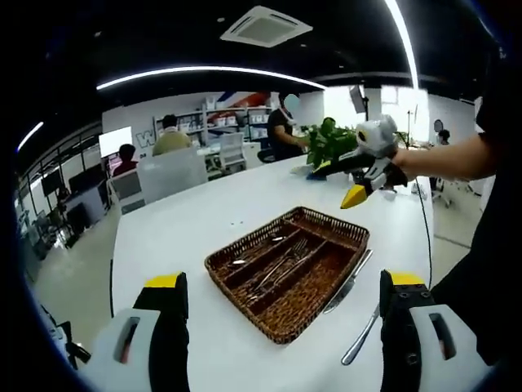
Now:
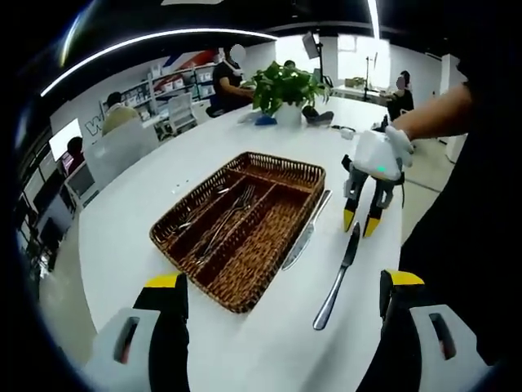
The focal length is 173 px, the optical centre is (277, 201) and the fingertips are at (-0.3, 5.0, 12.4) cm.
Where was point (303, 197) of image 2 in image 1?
[349, 254]
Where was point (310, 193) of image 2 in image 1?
[355, 251]
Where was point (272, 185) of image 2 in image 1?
[324, 241]
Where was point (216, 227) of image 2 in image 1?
[269, 269]
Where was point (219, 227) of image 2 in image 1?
[272, 270]
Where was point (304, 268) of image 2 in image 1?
[342, 313]
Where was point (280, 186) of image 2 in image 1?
[330, 243]
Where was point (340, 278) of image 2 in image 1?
[371, 324]
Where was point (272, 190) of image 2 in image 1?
[323, 246]
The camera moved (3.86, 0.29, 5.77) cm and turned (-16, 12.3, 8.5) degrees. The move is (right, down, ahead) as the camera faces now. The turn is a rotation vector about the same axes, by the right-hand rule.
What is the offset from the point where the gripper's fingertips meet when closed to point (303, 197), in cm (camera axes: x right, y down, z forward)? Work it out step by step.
Same point in image 1: (349, 254)
Lens distortion: small
Corrected for the turn = (349, 254) rotated by (16, -12.3, -8.5) degrees = (309, 195)
Shift in x = 309 - 303 = 6 px, too small to triangulate
Depth ≈ 35.0 cm
Right of the camera = (x - centre x) · depth / focal length = (303 - 277) · 35.0 / 173 = 5.3 cm
Down from the camera = (y - centre y) · depth / focal length = (197 - 201) · 35.0 / 173 = -0.8 cm
Offset = (right, down, depth) - fingertips = (5.3, -0.8, 35.0) - (-0.3, 5.0, 12.4) = (5.6, -5.8, 22.6) cm
Between the fingers? no
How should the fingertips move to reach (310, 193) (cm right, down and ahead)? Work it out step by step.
Same point in image 1: (355, 251)
Lens distortion: small
Corrected for the turn = (355, 251) rotated by (16, -12.3, -8.5) degrees = (314, 192)
Shift in x = 314 - 310 = 4 px, too small to triangulate
Depth ≈ 33.7 cm
Right of the camera ≈ 6.6 cm
Down from the camera ≈ -1.4 cm
Offset = (right, down, depth) - fingertips = (6.6, -1.4, 33.7) - (-0.3, 5.0, 12.4) = (6.9, -6.4, 21.3) cm
Between the fingers? no
